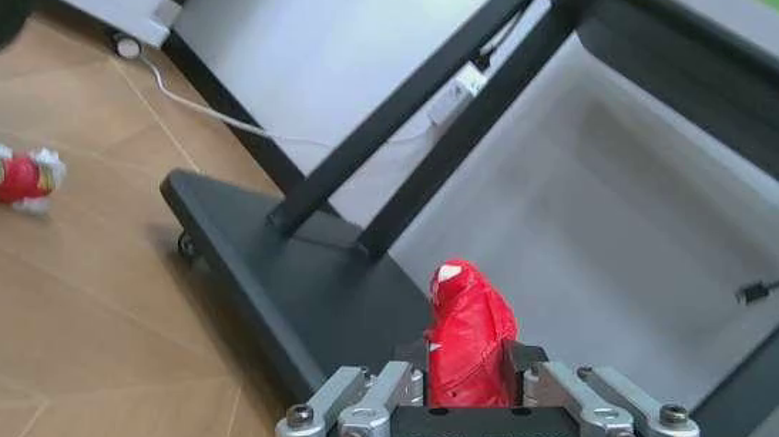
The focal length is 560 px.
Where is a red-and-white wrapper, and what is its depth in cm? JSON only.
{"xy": [22, 177], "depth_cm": 53.7}
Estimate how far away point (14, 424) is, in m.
0.381
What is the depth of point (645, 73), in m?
0.768
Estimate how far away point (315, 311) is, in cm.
63.0
